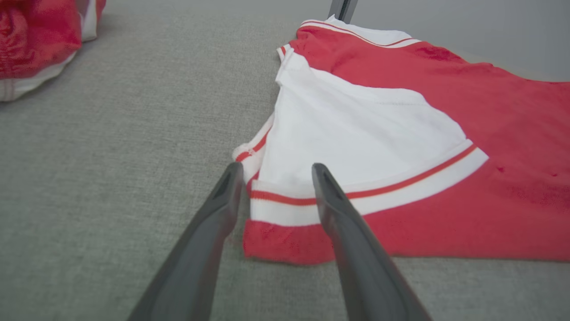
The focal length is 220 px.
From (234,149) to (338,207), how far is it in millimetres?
76

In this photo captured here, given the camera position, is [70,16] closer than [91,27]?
Yes

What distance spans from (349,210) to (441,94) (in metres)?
0.201

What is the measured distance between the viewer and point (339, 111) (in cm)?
16.4

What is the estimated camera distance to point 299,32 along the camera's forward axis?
23.9cm

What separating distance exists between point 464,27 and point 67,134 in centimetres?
84.3

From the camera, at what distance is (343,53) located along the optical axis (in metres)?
0.221

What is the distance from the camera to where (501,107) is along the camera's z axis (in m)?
0.208

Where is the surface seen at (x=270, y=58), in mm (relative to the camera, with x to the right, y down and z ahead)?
(-13, -91, 208)

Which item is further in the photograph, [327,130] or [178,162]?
[327,130]

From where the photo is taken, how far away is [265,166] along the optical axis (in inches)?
4.92

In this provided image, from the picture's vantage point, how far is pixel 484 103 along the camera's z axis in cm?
21.0

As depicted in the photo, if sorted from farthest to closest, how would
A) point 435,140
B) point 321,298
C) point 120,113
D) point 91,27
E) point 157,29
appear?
1. point 157,29
2. point 91,27
3. point 435,140
4. point 120,113
5. point 321,298

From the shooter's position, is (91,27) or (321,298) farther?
(91,27)

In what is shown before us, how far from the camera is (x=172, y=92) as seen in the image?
15.8 cm

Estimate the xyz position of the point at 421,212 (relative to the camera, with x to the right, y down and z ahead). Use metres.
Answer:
(0.080, 0.034, 0.126)

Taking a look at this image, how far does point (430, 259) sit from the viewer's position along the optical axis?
0.115m

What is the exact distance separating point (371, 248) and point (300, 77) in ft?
0.483

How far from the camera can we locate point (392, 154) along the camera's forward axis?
0.147 metres

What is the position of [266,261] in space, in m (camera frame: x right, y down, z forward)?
(-0.008, 0.051, 0.102)

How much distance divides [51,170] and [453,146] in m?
0.255

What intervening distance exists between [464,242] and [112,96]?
240mm

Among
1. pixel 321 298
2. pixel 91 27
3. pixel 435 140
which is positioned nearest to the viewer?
pixel 321 298
